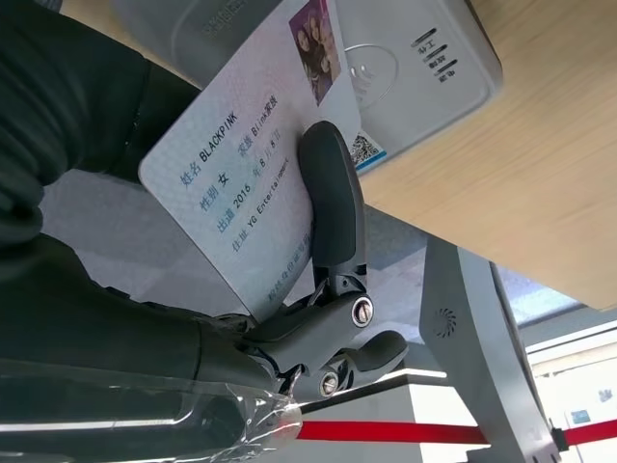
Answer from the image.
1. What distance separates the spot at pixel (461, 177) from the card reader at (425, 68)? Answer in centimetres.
roughly 11.7 cm
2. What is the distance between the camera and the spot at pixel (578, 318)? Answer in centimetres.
roughly 316.6 cm
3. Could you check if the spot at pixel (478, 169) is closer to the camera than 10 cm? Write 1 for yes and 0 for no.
0
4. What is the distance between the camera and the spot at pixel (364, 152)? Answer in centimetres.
roughly 17.3 cm
